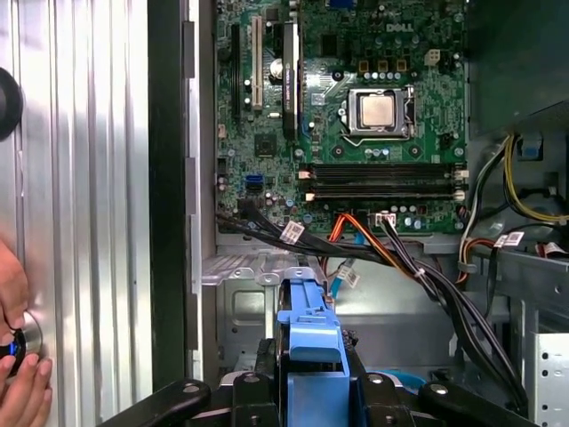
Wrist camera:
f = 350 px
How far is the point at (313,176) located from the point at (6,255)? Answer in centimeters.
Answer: 31.5
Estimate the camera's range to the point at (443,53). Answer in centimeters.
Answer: 34.1
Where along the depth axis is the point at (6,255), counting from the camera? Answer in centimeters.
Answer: 34.8
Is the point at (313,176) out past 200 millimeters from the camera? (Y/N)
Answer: Y
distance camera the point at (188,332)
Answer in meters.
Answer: 0.195
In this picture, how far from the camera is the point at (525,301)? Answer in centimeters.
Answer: 25.6
